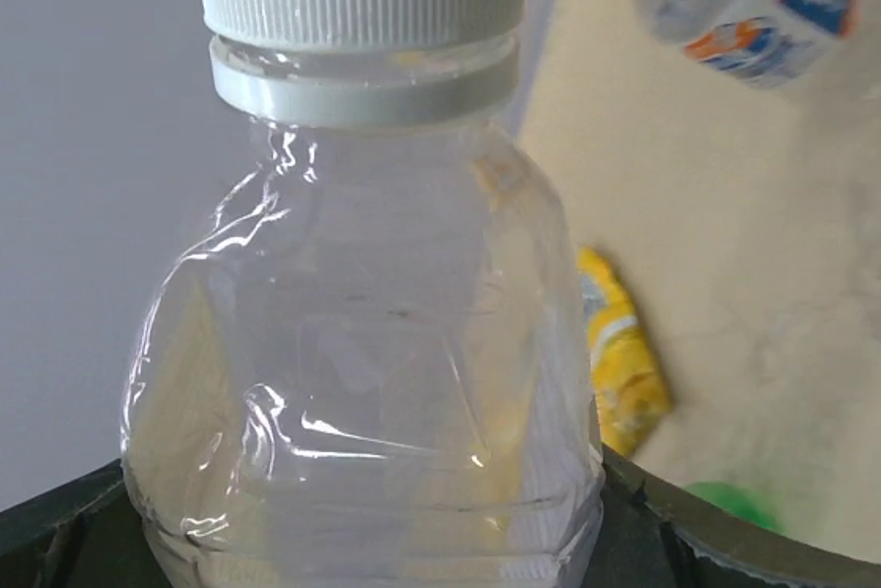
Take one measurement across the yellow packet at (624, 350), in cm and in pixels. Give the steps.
Physical size ≈ 13.7 cm
Edges: (611, 269), (640, 444)
Size in the image = √((640 - 611)² + (444 - 269)²) = 177 px
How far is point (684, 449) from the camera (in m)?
0.415
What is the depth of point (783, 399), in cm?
35.7
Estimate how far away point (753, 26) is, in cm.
27.0
